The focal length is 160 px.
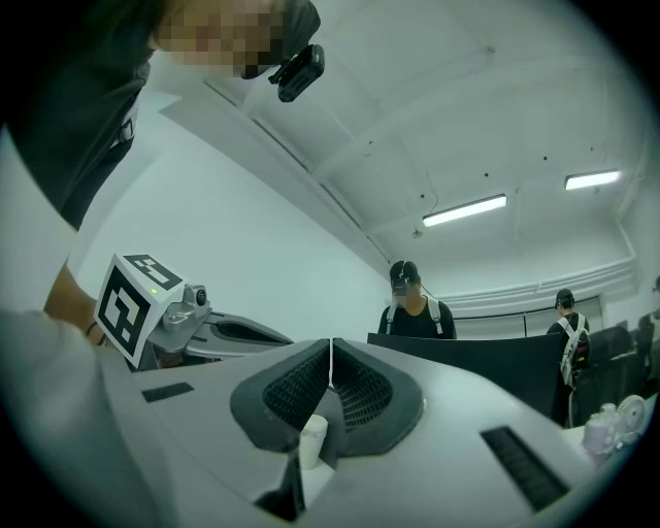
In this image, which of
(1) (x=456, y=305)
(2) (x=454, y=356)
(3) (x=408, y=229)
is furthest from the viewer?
(3) (x=408, y=229)

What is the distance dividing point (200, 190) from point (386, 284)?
3312 millimetres

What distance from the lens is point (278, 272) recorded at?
1.539 metres

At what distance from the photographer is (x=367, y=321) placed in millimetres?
2373

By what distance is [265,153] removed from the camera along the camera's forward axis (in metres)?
1.910

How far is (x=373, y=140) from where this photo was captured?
5.576ft

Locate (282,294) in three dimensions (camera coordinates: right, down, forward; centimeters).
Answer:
(-50.1, 32.6, 150.2)

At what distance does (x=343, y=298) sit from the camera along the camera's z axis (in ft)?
6.954

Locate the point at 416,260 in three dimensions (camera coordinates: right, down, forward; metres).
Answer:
(1.922, -0.038, 3.289)

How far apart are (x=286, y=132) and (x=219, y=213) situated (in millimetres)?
1717

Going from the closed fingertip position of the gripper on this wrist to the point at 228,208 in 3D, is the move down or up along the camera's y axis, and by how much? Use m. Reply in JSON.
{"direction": "up", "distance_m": 0.567}

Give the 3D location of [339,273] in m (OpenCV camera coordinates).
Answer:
(0.113, 0.167, 2.193)

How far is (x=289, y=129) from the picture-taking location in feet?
6.120

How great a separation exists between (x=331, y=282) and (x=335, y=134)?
6.837ft

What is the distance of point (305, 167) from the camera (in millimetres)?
2275

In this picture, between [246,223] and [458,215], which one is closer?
[246,223]

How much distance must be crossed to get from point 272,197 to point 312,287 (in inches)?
46.12

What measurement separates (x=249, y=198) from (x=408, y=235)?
3.005 metres

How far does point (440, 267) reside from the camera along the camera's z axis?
9.251ft

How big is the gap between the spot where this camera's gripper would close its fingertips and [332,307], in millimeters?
1905

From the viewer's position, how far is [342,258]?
231.7 cm

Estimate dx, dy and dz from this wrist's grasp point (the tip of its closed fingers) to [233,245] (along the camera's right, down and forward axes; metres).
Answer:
(-0.883, -0.199, 1.159)

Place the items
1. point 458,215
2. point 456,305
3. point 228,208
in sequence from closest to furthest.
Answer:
point 228,208 → point 458,215 → point 456,305

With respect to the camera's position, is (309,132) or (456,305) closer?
(309,132)

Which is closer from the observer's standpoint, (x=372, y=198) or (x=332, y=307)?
(x=332, y=307)

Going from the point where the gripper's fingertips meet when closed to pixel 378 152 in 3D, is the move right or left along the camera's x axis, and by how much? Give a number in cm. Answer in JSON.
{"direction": "right", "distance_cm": 67.1}

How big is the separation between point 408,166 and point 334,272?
1.899 metres
